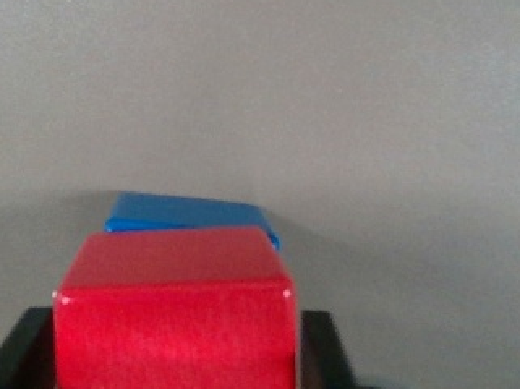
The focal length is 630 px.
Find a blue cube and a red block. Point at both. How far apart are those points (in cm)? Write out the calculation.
Blue cube: at (188, 209), depth ≈ 20.8 cm
Red block: at (174, 355), depth ≈ 12.9 cm
Difference in the image plane ≈ 1.8 cm
Depth difference = 20.8 − 12.9 = 7.9 cm
Straight-line distance = √(difference in the image plane² + depth difference²) = √(1.8² + 7.9²) = 8.1 cm
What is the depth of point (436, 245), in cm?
22.9
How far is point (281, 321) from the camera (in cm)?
13.1
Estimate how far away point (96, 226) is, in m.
0.221
